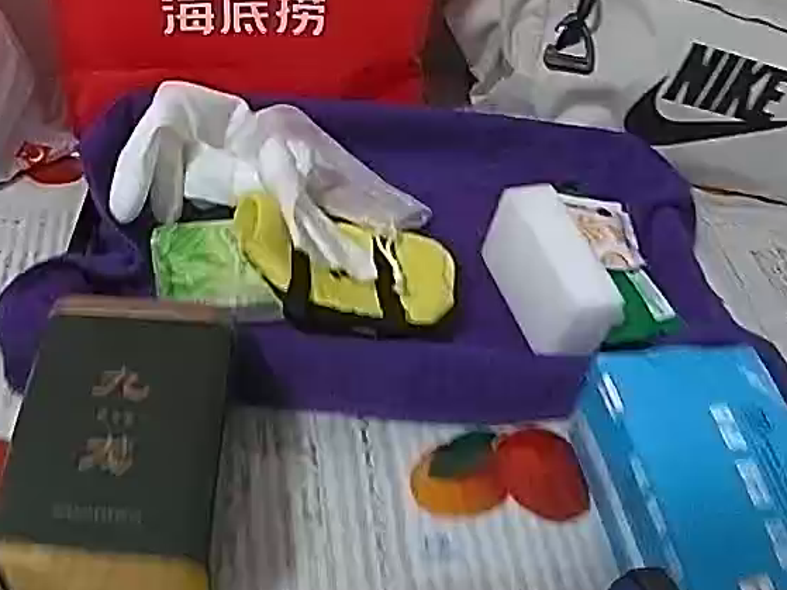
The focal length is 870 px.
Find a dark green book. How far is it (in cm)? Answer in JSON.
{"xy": [103, 514], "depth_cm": 28.4}
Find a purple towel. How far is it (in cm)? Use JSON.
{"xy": [448, 158], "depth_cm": 52.7}
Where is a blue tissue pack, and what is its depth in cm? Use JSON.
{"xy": [706, 482], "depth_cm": 30.5}
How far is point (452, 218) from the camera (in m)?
0.495
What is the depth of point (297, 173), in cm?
42.2
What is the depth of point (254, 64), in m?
0.509
